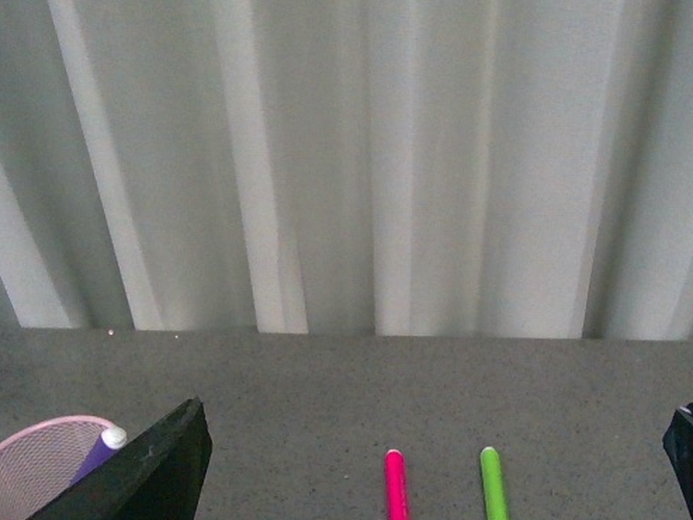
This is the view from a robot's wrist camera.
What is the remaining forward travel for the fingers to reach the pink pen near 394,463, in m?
The pink pen near 394,463 is 0.257 m ahead.
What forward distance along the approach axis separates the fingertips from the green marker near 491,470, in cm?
24.9 cm forward.
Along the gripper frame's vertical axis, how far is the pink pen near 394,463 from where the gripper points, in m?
In the end effector's frame, the vertical correction needed to align with the pink pen near 394,463 is 0.285 m down.
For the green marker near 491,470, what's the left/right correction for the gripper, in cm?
Roughly 7.9 cm to the right for the green marker near 491,470.
